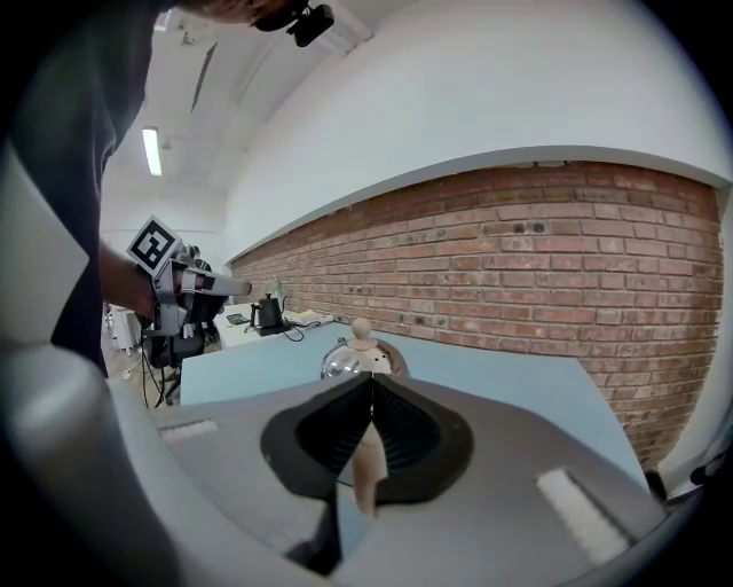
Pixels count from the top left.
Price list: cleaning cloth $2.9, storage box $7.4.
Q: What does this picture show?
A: A wide-angle view from a gripper over a light blue table with a shiny rounded metal object on it, with a person wearing another device on the left and a brick wall behind.
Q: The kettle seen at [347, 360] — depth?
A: The z-distance from the camera to the kettle seen at [347, 360] is 179 mm.
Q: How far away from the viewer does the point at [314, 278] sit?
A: The camera sees the point at [314, 278] at a depth of 1141 mm.
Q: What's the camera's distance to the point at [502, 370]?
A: The distance from the camera to the point at [502, 370] is 415 mm.
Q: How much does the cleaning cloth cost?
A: The cleaning cloth costs $2.9.
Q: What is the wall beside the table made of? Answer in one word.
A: Brick
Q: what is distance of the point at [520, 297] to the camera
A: The distance from the camera to the point at [520, 297] is 481 mm.
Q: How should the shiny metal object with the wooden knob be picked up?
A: Gently, by its wooden knob.
